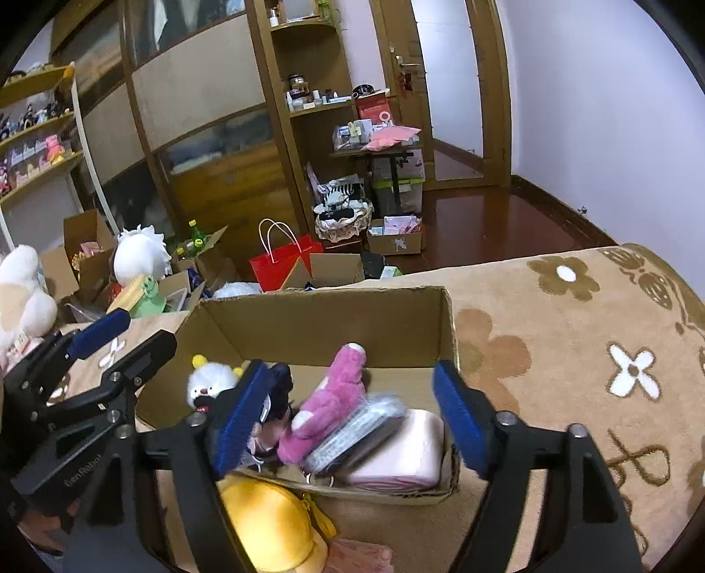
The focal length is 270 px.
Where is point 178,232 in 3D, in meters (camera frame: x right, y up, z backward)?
(-0.923, 0.322, -1.209)

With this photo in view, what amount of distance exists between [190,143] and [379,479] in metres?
1.476

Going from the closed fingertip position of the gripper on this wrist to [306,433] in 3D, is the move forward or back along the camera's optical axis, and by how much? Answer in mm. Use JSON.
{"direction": "forward", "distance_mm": 41}

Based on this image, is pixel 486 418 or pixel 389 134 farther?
pixel 389 134

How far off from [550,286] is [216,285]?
1.062 m

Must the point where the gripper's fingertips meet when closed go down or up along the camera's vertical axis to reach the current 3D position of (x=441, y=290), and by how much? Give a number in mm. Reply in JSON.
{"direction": "up", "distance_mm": 38}

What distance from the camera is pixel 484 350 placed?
261 millimetres

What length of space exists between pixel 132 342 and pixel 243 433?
47.7 centimetres

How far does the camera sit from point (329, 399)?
19.2 centimetres

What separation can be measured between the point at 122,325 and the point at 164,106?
50.98 inches

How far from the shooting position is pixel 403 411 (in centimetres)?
15.5

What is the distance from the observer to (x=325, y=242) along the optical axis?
118.8 centimetres

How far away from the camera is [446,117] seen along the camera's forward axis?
1.491m

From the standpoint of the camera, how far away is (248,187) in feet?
3.952

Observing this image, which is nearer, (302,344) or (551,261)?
(302,344)

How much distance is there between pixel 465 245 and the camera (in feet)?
4.124

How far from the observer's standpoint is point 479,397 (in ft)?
0.269

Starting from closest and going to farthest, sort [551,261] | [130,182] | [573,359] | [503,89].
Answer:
1. [573,359]
2. [551,261]
3. [130,182]
4. [503,89]

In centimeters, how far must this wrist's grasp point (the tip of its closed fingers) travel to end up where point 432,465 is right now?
8.7

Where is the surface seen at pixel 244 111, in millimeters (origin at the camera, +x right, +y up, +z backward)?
(-459, 775, -907)

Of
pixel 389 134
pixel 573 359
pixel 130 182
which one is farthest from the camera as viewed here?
pixel 130 182

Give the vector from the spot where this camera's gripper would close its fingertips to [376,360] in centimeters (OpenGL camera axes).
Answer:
(2.3, -3.0, -13.3)

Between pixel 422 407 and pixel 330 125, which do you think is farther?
pixel 330 125

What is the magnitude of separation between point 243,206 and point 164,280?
2.050ft

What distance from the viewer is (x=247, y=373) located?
0.322ft

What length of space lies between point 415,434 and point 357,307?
10.8 centimetres

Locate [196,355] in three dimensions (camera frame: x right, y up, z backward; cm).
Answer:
(-15.9, -6.4, -24.0)
